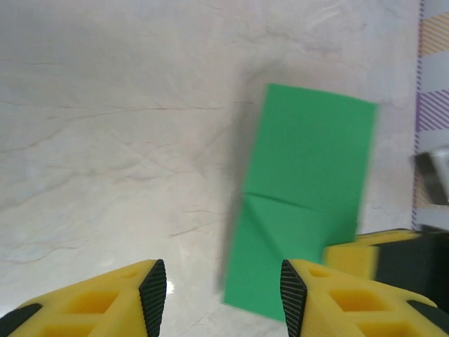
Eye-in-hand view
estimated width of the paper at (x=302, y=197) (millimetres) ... 91
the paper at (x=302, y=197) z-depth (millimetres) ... 219
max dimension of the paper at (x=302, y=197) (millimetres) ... 195
